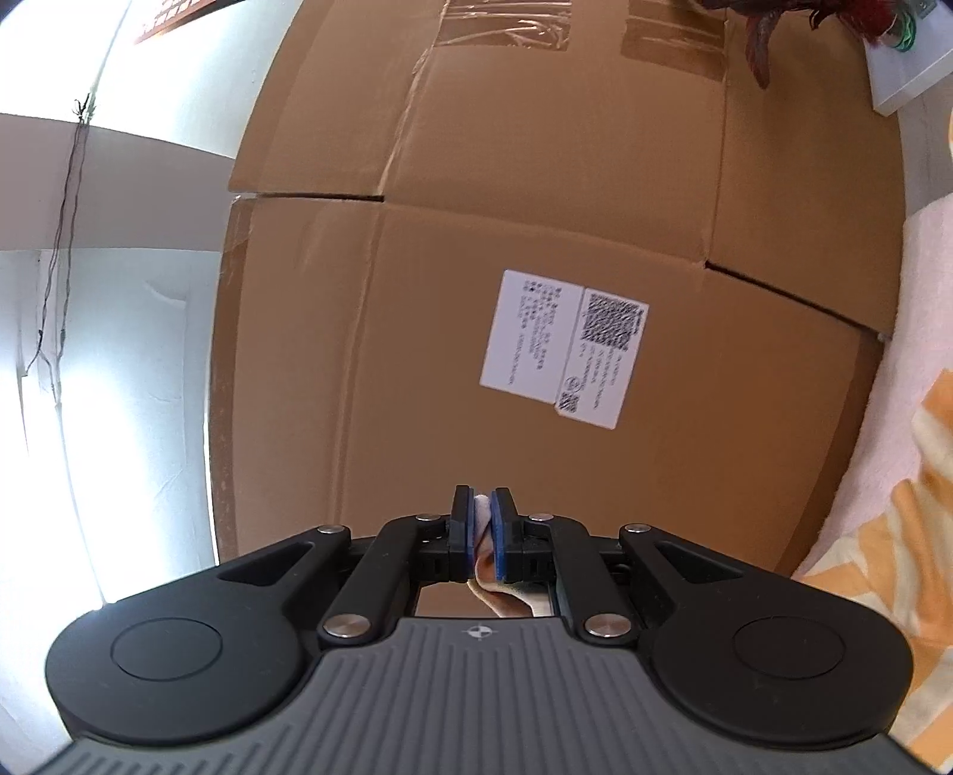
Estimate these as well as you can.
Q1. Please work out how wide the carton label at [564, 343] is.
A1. 8.6 cm

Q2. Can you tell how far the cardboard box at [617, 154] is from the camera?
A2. 23.3 cm

